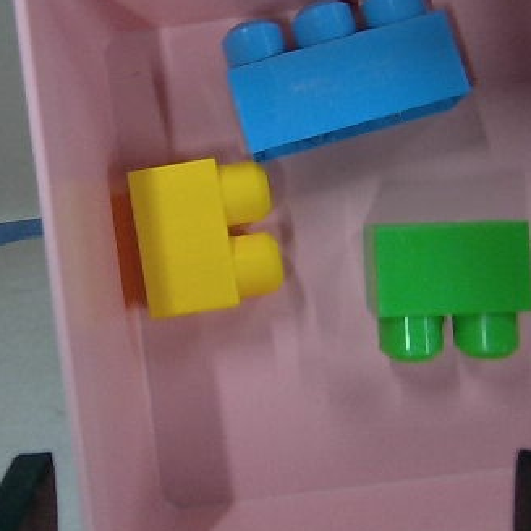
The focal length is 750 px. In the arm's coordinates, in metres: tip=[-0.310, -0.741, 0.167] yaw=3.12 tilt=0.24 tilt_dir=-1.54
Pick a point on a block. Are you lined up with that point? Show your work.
Block: pixel (199, 269)
Spot straight below the gripper: (268, 368)
Offset right in the picture ≈ -0.029 m
Offset up in the picture ≈ 0.044 m
Picture right, in the arm's axes = (cos(yaw), sin(yaw)) = (cos(3.12), sin(3.12)) = (-1.000, 0.022)
Picture up, in the arm's axes = (-sin(yaw), cos(yaw)) = (-0.022, -1.000)
Move = offset right · picture right + offset up · picture up = -0.029 · (-1.000, 0.022) + 0.044 · (-0.022, -1.000) = (0.028, -0.045) m
Target = tip + move = (-0.310, -0.741) + (0.028, -0.045) = (-0.282, -0.786) m
Distance to move = √(0.028² + (-0.045)²) = 0.053 m
Lined up (within 0.02 m)? 0.053 ≥ 0.02, so no
